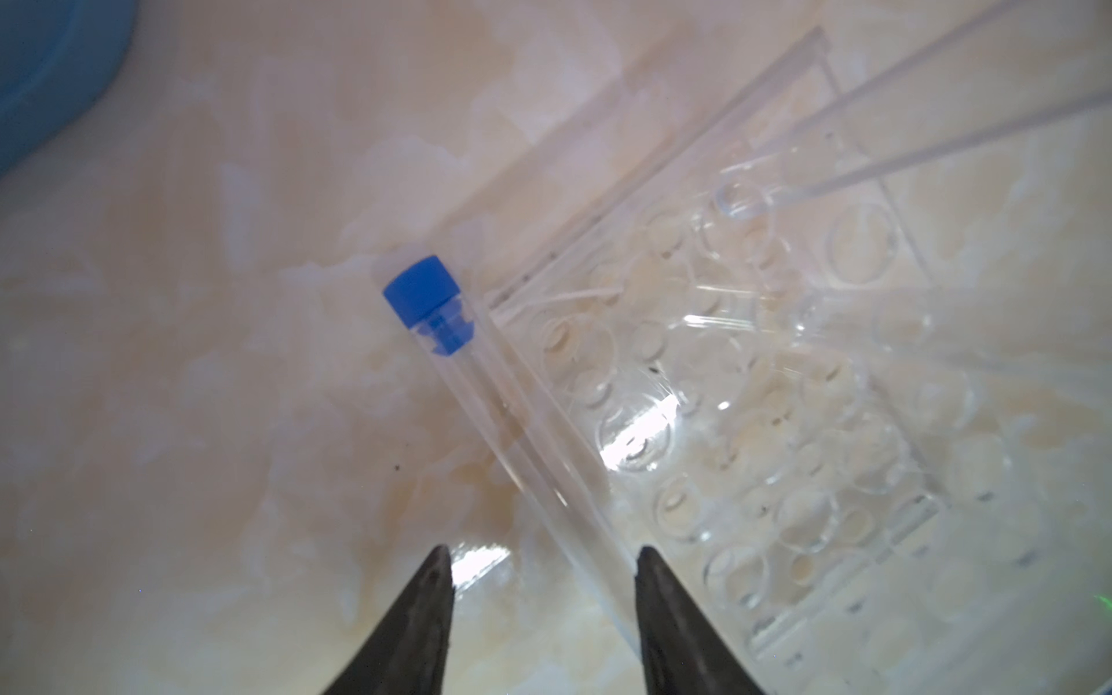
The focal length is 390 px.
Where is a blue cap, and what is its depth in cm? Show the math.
Pixel: (423, 288)
Opposite edges: (394, 309), (447, 271)
Span in the image = sqrt((447 - 394)**2 + (309 - 271)**2) = 65 px
Real span ~ 1.7 cm
Depth = focal length * real span / span in the image = 390 * 1.7 / 65 = 10.2 cm
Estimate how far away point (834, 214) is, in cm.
10.9
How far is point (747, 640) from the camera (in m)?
0.124
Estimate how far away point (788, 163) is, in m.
0.106
